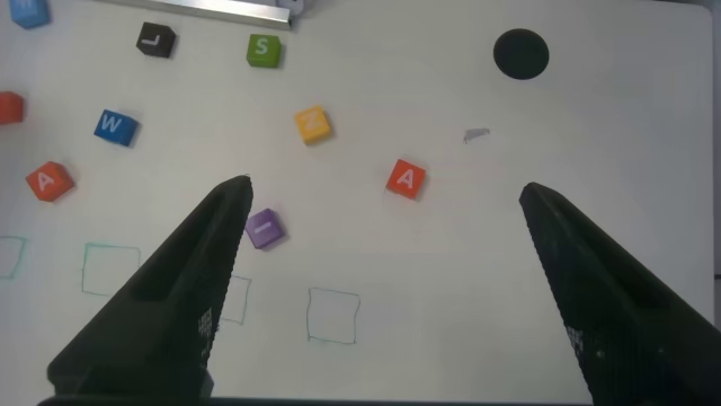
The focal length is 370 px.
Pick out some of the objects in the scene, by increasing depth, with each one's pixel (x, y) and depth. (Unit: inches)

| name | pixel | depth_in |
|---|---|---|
| purple letter cube | [264, 229] | 13.9 |
| red letter cube | [406, 179] | 14.1 |
| red letter cube | [51, 181] | 14.4 |
| yellow letter cube | [312, 124] | 14.5 |
| blue letter cube | [113, 126] | 14.7 |
| green letter cube | [263, 50] | 15.0 |
| black letter cube | [154, 40] | 15.1 |

